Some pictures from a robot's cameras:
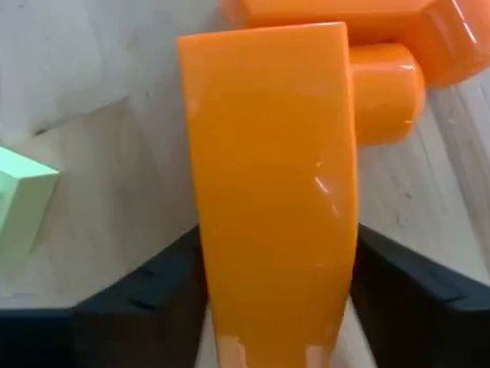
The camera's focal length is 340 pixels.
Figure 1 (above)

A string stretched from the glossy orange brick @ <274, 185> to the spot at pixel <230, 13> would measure 4.4 centimeters.
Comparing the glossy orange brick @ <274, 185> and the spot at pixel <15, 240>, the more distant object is the spot at pixel <15, 240>.
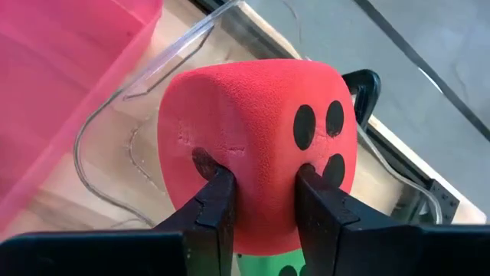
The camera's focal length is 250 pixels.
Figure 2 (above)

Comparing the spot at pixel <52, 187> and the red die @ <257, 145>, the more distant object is the spot at pixel <52, 187>.
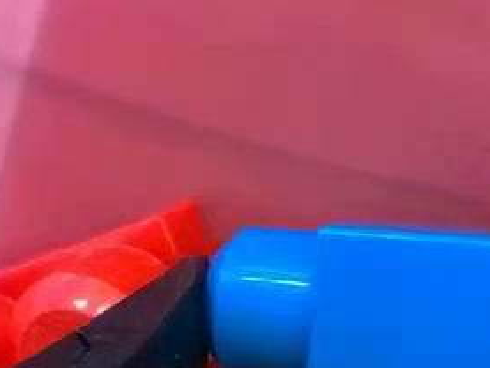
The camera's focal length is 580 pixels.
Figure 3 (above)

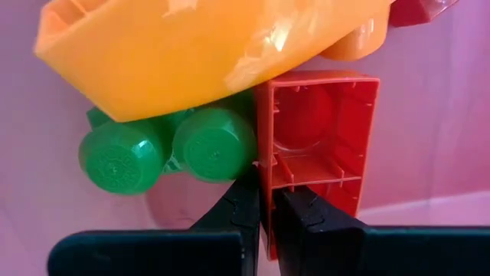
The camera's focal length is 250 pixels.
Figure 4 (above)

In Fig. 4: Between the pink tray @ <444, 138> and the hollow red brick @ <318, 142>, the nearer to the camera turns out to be the hollow red brick.
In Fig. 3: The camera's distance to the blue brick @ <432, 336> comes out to 8.2 centimeters.
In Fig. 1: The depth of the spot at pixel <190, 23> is 10.3 centimeters.
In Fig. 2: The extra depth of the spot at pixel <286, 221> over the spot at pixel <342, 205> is 2.2 centimeters.
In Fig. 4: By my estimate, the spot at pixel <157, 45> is 6.2 centimeters from the camera.
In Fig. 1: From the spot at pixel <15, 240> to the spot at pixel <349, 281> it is 9.6 centimeters.
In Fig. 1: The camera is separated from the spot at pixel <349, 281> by 8.2 centimeters.
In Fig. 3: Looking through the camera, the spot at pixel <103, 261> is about 11.3 centimeters away.
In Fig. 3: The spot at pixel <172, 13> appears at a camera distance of 12.9 centimeters.
